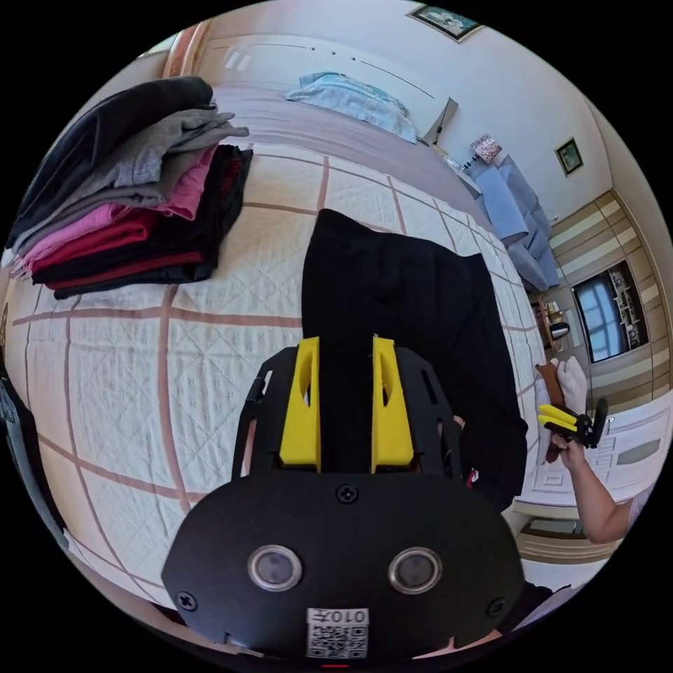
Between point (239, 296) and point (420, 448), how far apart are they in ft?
0.55

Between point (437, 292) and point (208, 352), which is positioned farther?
point (437, 292)

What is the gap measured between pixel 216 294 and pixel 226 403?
91mm

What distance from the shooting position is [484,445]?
0.20 m

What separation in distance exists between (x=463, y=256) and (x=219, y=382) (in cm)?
42.1

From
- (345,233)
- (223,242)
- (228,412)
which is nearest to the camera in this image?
(228,412)

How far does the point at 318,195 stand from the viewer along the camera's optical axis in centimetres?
22.3

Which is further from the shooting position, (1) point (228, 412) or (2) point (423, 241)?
(2) point (423, 241)

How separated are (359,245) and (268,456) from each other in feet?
0.70

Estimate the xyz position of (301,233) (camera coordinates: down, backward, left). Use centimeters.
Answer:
(-12.1, -19.5, 4.3)

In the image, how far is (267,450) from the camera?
0.203 ft

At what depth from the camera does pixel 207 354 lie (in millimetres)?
131

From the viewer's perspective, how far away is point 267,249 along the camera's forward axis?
17.4 cm

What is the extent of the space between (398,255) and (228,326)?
0.20m

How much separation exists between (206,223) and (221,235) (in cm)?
3.7

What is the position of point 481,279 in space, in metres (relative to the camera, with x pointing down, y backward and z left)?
(-0.116, -0.292, -0.257)

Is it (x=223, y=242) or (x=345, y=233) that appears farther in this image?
(x=345, y=233)

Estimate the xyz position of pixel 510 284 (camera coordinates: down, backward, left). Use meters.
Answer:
(-0.169, -0.427, -0.496)

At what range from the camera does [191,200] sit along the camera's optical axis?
0.291 feet

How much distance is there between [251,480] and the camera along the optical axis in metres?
0.05

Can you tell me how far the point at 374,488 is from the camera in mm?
47

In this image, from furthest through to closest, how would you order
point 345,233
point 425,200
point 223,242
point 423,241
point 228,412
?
point 425,200
point 423,241
point 345,233
point 223,242
point 228,412

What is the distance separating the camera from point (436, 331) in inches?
8.55
